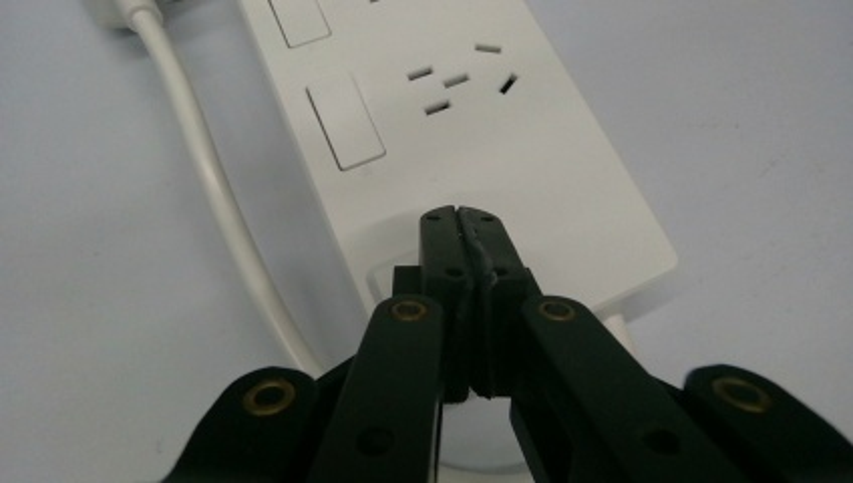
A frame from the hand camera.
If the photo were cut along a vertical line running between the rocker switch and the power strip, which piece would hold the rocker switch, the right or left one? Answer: left
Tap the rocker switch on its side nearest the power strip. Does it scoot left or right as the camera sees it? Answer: left
